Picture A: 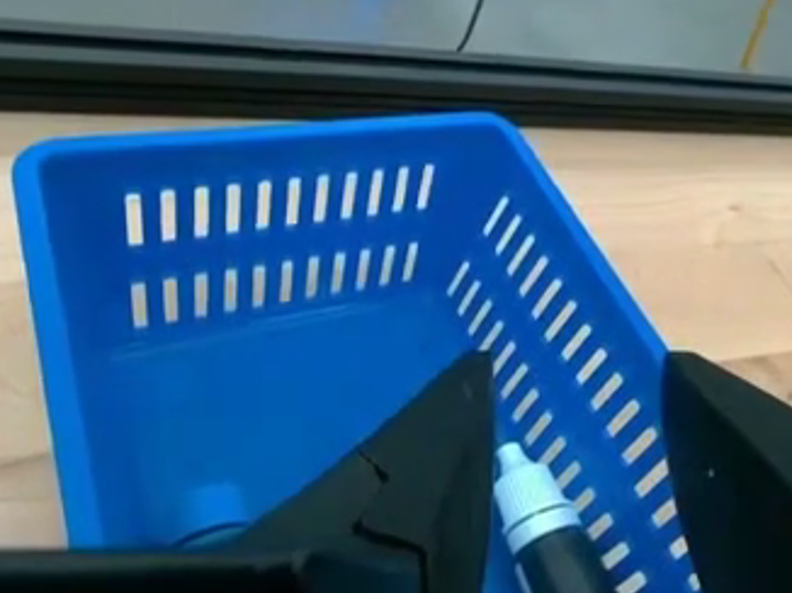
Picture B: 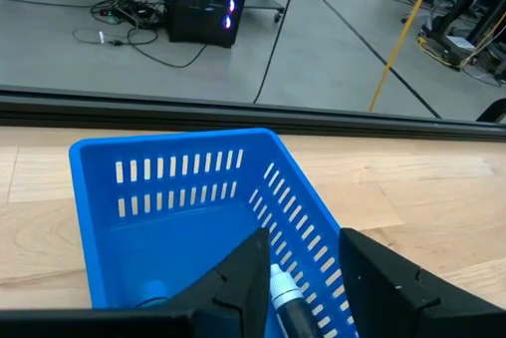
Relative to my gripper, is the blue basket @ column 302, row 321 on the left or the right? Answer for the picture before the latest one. Left.
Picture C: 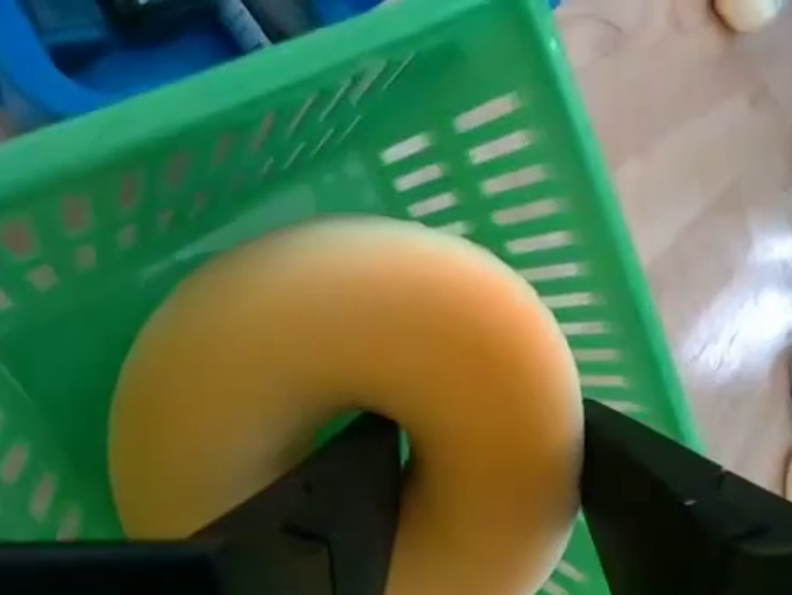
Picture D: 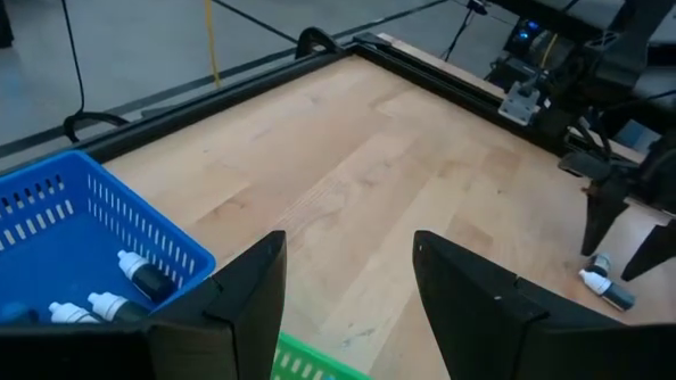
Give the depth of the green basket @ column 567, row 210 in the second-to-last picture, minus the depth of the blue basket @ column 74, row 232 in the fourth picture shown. -161 mm.
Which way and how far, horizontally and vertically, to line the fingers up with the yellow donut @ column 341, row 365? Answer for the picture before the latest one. Left 23 mm, up 21 mm.
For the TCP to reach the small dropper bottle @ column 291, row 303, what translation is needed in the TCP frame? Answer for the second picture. Left 1 mm, down 64 mm, forward 44 mm.
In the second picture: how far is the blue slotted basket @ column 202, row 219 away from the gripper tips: Around 115 mm.
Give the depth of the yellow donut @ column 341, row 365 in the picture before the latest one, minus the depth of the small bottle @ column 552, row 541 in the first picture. -90 mm.
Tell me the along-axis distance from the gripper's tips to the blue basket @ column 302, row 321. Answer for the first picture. Around 94 mm.
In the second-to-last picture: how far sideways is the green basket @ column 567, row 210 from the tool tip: Right 20 mm.
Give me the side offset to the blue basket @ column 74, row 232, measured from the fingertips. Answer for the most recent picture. Left 198 mm.
